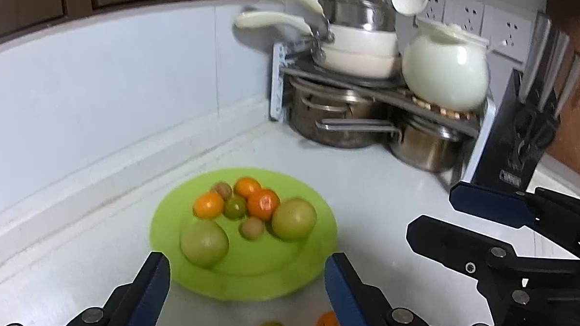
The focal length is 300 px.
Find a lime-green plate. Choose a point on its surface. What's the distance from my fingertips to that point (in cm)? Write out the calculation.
Where the fingertips would meet: at (246, 258), depth ≈ 13.1 cm
Lime-green plate: at (265, 268), depth ≈ 31.5 cm
Forward = object depth − fingertip depth = 31.5 − 13.1 = 18.4 cm
Right of the fingertips ≈ 2.0 cm
Down from the fingertips ≈ 6.1 cm
Straight-line distance = √(forward² + right² + down²) = √(18.4² + 2.0² + 6.1²) = 19.5 cm
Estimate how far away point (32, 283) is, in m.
0.279
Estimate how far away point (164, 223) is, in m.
0.352
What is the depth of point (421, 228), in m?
0.121
